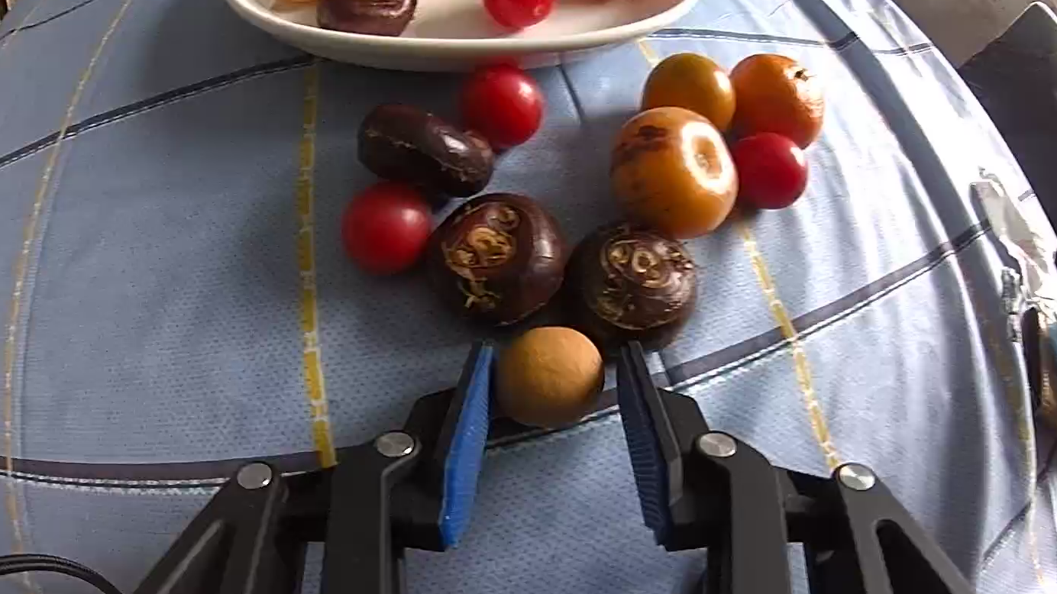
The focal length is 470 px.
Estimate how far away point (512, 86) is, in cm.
15.1
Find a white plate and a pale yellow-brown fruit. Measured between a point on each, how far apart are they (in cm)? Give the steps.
White plate: pixel (427, 46), depth ≈ 13.8 cm
Pale yellow-brown fruit: pixel (550, 373), depth ≈ 11.1 cm
Offset in the image plane ≈ 10.3 cm
Depth offset = 13.8 - 11.1 = 2.7 cm
Distance = sqrt(offset in the image plane^2 + depth offset^2) = sqrt(10.3^2 + 2.7^2) = 10.6 cm
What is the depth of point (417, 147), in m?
0.121
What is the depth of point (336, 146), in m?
0.159
